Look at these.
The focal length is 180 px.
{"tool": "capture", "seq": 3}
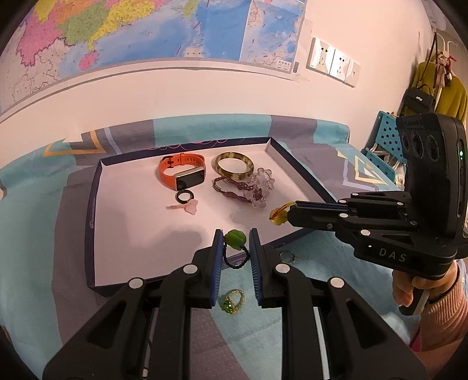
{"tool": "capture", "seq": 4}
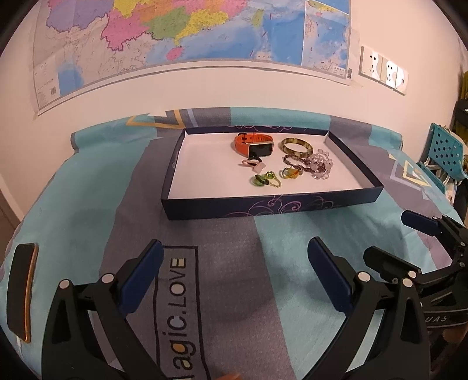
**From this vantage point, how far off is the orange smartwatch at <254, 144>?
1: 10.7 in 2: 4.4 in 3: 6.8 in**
1: 10.7 in

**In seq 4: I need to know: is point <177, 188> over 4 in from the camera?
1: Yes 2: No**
1: Yes

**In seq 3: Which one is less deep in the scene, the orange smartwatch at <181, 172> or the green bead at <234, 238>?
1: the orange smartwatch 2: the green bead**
2: the green bead

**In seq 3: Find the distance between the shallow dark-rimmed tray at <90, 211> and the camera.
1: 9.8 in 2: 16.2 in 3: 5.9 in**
3: 5.9 in

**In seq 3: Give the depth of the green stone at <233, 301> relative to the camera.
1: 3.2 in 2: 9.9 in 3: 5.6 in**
3: 5.6 in

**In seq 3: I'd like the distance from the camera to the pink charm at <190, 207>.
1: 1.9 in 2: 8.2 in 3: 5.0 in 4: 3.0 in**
2: 8.2 in

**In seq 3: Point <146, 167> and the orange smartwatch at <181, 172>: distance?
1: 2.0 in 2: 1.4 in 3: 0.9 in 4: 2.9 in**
4: 2.9 in

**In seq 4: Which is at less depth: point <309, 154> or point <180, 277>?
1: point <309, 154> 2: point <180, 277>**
2: point <180, 277>

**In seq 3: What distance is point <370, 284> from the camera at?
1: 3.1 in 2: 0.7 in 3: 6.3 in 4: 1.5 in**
3: 6.3 in

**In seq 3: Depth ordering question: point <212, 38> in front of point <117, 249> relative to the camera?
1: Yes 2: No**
2: No

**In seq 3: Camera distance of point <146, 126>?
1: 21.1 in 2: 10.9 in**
2: 10.9 in

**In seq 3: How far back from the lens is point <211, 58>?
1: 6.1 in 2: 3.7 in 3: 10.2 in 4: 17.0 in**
3: 10.2 in

